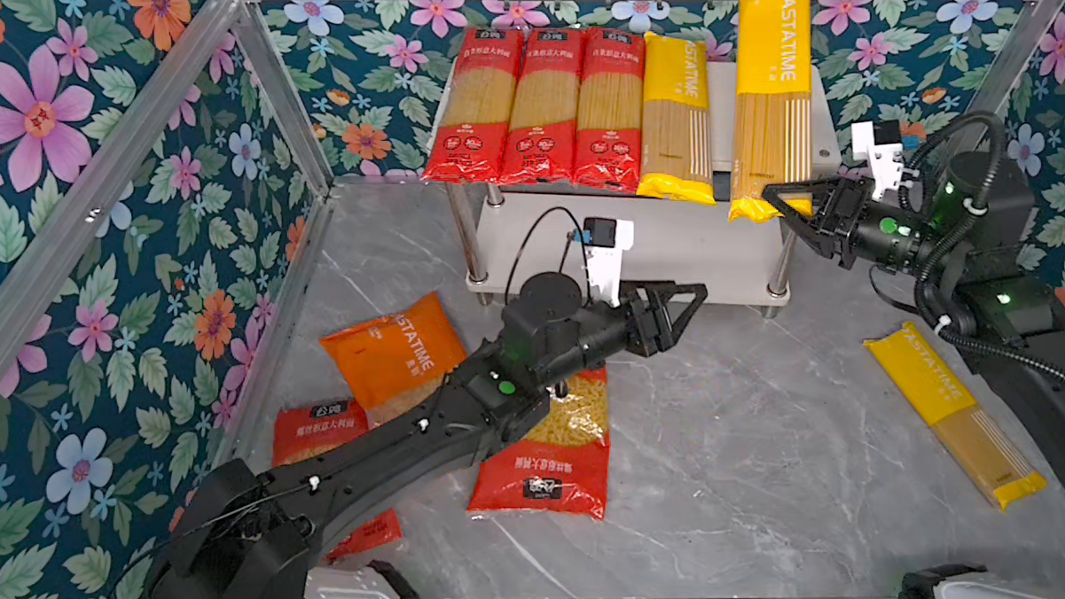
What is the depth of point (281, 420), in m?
0.911
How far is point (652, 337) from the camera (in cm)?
65.4
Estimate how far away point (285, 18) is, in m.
1.006
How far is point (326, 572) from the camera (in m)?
0.566
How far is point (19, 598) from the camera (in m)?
0.641
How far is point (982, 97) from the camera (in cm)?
109.3
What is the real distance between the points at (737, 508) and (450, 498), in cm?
38.3
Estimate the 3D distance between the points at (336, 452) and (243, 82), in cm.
76.3
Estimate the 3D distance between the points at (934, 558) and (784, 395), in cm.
26.8
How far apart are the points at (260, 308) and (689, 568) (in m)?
0.788
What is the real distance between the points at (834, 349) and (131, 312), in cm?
96.5
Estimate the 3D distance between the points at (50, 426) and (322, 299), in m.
0.422
